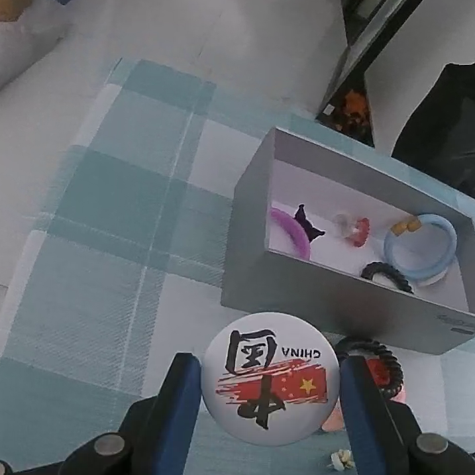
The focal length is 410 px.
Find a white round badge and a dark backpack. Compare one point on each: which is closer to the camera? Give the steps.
White round badge: pixel (269, 370), depth ~ 11.8 cm
Dark backpack: pixel (472, 137), depth ~ 48.1 cm
Comparison: 11.8 < 48.1
Answer: white round badge
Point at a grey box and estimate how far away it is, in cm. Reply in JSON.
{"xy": [292, 169], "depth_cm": 27.2}
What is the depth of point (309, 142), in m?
0.25
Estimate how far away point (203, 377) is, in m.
0.12
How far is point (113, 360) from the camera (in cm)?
19.4
